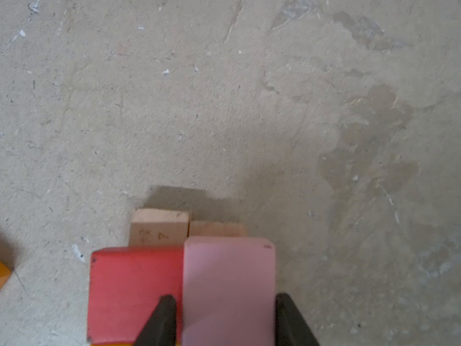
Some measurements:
If I drag the pink block at <228, 306> straight toward the red block at <132, 293>, which way does it move in the image, left or right?
left
Someone behind the camera has a finger on the pink block at <228, 306>. Should I tell them to slide it left or right to reach the red block at <132, 293>?
left
